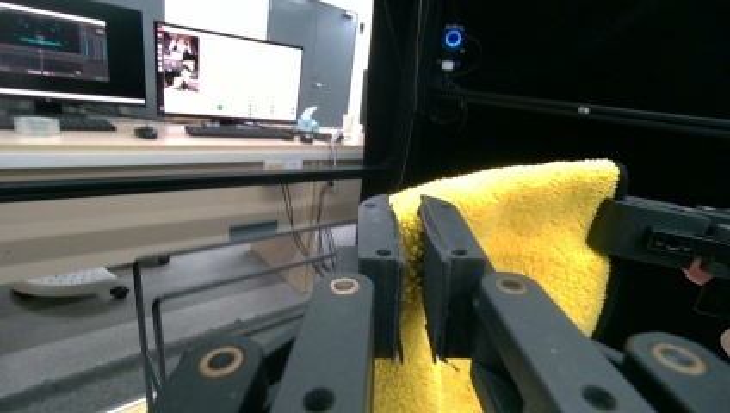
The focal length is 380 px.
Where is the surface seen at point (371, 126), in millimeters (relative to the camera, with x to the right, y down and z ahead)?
(21, -307, 1429)

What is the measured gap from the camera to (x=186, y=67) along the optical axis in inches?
59.94

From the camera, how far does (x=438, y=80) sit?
1.443 m

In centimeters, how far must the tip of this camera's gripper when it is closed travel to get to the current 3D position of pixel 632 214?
11.2

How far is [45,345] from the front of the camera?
4.301 ft

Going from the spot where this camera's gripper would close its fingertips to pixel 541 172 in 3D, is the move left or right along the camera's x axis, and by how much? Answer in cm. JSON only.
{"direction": "right", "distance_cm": 6.7}

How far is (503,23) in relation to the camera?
1.263 meters

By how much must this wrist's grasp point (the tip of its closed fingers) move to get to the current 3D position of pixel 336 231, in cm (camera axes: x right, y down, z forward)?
(-15.4, 11.5, 175.0)

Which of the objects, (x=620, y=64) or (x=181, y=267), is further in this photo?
(x=181, y=267)

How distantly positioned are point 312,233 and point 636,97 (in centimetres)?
129.8

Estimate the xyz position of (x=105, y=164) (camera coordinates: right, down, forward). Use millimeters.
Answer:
(-786, -128, 1122)

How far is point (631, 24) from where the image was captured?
3.249 feet

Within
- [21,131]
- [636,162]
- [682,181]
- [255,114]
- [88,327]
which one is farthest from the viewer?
[255,114]

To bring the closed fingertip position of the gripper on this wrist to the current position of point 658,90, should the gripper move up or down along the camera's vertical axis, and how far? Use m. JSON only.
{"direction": "up", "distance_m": 0.310}

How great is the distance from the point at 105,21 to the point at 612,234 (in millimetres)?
1740

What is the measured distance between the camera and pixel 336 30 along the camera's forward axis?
16.465 ft

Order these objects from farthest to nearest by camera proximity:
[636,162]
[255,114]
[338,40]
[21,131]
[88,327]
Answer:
[338,40]
[255,114]
[88,327]
[21,131]
[636,162]

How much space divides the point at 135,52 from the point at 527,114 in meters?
1.476

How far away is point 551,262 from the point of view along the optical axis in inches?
6.66

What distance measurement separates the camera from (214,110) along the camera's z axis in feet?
5.373

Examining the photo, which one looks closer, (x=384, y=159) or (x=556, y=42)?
(x=556, y=42)

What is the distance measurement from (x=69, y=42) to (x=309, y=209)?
1061 mm

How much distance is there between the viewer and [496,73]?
1311mm

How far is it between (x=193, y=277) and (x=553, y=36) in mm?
1821

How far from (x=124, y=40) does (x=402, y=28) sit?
1048 millimetres

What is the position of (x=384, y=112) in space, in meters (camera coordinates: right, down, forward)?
(0.074, -0.361, 1.433)
